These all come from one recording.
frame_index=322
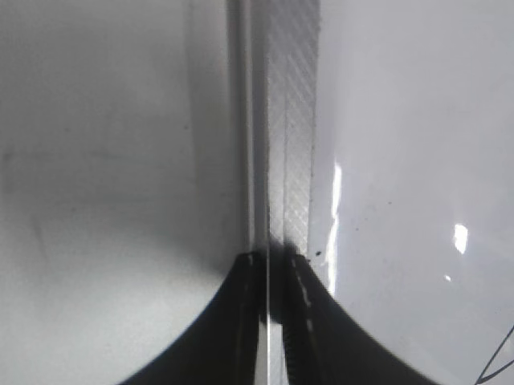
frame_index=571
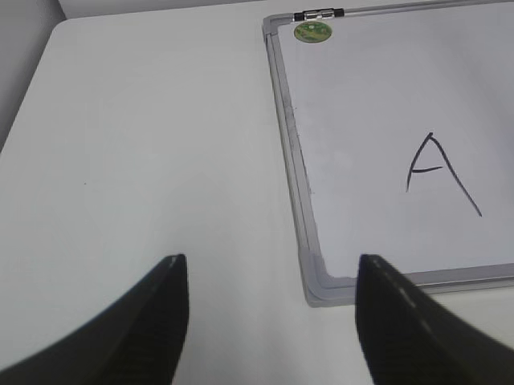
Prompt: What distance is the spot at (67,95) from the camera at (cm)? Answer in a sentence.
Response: Measured from the camera, the spot at (67,95) is 53.9 cm away.

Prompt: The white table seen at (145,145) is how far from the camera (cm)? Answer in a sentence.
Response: The camera is separated from the white table seen at (145,145) by 47.2 cm.

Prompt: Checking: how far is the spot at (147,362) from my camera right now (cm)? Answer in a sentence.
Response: Relative to the camera, the spot at (147,362) sits at a depth of 8.8 cm.

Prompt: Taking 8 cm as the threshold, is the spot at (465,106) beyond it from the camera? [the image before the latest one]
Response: Yes.

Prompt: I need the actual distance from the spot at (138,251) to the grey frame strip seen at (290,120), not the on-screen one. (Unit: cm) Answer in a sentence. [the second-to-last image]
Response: distance from the spot at (138,251) to the grey frame strip seen at (290,120) is roughly 5.3 cm

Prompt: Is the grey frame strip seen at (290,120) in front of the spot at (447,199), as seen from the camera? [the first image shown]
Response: Yes.

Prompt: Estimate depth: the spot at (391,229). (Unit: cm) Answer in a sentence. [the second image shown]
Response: The camera sees the spot at (391,229) at a depth of 37.4 cm.

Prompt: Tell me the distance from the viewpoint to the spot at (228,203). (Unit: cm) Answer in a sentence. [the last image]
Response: In camera coordinates, the spot at (228,203) has a depth of 41.2 cm.

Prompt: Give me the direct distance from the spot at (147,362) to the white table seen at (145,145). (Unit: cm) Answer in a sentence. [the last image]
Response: Measured in 3D, the distance from the spot at (147,362) to the white table seen at (145,145) is 40.7 cm.

